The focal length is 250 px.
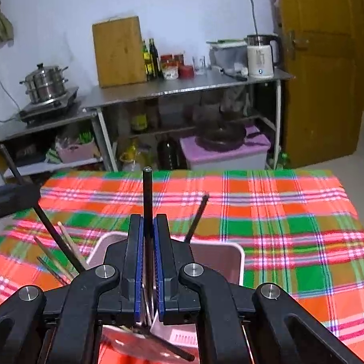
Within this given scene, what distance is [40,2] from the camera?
3.640ft

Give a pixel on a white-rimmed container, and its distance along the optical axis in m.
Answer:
(237, 254), 0.225 m

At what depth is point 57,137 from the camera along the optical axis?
1.284 meters

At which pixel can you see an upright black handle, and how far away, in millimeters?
[147,192], 113 millimeters

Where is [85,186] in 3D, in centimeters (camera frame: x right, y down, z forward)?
(-24.1, 1.5, 58.8)

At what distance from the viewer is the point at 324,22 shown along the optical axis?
114.7 cm

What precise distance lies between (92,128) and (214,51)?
2.977 feet

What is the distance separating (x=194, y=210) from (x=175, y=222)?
5.1cm

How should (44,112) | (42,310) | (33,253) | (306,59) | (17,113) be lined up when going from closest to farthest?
(42,310)
(33,253)
(44,112)
(306,59)
(17,113)

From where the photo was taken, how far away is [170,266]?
3.40 inches

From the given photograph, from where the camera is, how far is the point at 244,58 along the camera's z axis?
133.1cm

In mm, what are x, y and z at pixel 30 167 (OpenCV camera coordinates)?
(-923, -73, 1303)

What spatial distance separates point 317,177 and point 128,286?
566 millimetres

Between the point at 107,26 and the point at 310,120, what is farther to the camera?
the point at 310,120

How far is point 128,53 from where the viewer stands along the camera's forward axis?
138.0cm

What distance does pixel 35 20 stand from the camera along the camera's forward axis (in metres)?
1.166

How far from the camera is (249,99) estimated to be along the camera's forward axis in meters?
1.578

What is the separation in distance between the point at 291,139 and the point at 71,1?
172.8 centimetres

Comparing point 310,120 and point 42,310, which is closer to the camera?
point 42,310

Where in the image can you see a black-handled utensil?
(174, 348)
